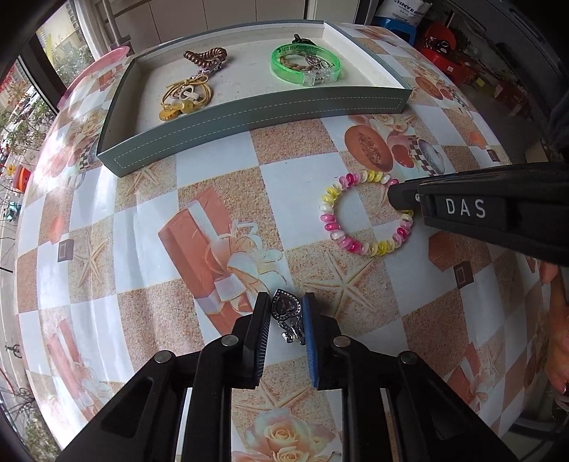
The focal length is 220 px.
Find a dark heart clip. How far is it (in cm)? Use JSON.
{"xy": [285, 308], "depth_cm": 12.2}
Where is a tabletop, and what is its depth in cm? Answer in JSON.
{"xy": [221, 178], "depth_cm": 14.8}
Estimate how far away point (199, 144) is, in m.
0.154
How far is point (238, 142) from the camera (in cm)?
15.7
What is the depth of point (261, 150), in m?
0.156
